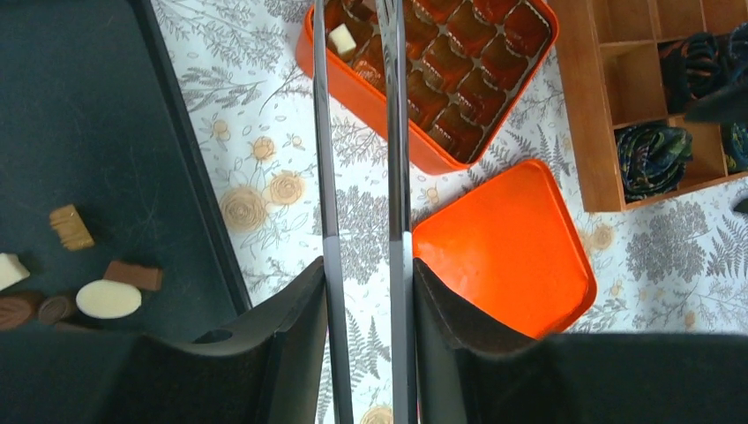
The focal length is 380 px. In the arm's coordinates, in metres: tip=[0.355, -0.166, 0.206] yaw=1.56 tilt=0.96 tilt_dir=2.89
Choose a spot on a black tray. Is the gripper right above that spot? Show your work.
Black tray: at (100, 152)
Spot straight below the gripper: (370, 264)
Error right in the image ≈ -0.154 m
Error up in the image ≈ 0.073 m
Image right, in the arm's axes = (cos(yaw), sin(yaw)) = (cos(1.56), sin(1.56)) = (0.011, 1.000)
Image up, in the arm's axes = (-sin(yaw), cos(yaw)) = (-1.000, 0.011)
Move = error right × image right + error up × image up = -0.154 × (0.011, 1.000) + 0.073 × (-1.000, 0.011) = (-0.075, -0.153) m
New position = tip + move = (0.355, -0.166) + (-0.075, -0.153) = (0.280, -0.319) m
Length of the move = √((-0.075)² + (-0.153)²) = 0.170 m
Lined up (within 0.02 m)? 0.170 ≥ 0.02, so no
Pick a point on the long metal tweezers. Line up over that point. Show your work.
Long metal tweezers: at (331, 236)
Spot straight below the gripper: (370, 264)
Error right in the image ≈ -0.019 m
Error up in the image ≈ 0.011 m
Image right, in the arm's axes = (cos(yaw), sin(yaw)) = (cos(1.56), sin(1.56)) = (0.011, 1.000)
Image up, in the arm's axes = (-sin(yaw), cos(yaw)) = (-1.000, 0.011)
Move = error right × image right + error up × image up = -0.019 × (0.011, 1.000) + 0.011 × (-1.000, 0.011) = (-0.011, -0.019) m
New position = tip + move = (0.355, -0.166) + (-0.011, -0.019) = (0.344, -0.185) m
Length of the move = √((-0.011)² + (-0.019)²) = 0.022 m
Lined up before the move (within 0.02 m)? 0.022 ≥ 0.02, so no
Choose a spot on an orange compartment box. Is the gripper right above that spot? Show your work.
Orange compartment box: at (479, 41)
Spot straight below the gripper: (370, 264)
Error right in the image ≈ 0.155 m
Error up in the image ≈ 0.190 m
Image right, in the arm's axes = (cos(yaw), sin(yaw)) = (cos(1.56), sin(1.56)) = (0.011, 1.000)
Image up, in the arm's axes = (-sin(yaw), cos(yaw)) = (-1.000, 0.011)
Move = error right × image right + error up × image up = 0.155 × (0.011, 1.000) + 0.190 × (-1.000, 0.011) = (-0.188, 0.157) m
New position = tip + move = (0.355, -0.166) + (-0.188, 0.157) = (0.167, -0.009) m
Length of the move = √((-0.188)² + 0.157²) = 0.245 m
Lined up (within 0.02 m)? 0.245 ≥ 0.02, so no
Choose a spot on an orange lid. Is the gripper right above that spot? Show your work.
Orange lid: at (497, 243)
Spot straight below the gripper: (370, 264)
Error right in the image ≈ 0.202 m
Error up in the image ≈ 0.002 m
Image right, in the arm's axes = (cos(yaw), sin(yaw)) = (cos(1.56), sin(1.56)) = (0.011, 1.000)
Image up, in the arm's axes = (-sin(yaw), cos(yaw)) = (-1.000, 0.011)
Move = error right × image right + error up × image up = 0.202 × (0.011, 1.000) + 0.002 × (-1.000, 0.011) = (0.000, 0.202) m
New position = tip + move = (0.355, -0.166) + (0.000, 0.202) = (0.355, 0.036) m
Length of the move = √(0.000² + 0.202²) = 0.202 m
Lined up (within 0.02 m)? 0.202 ≥ 0.02, so no
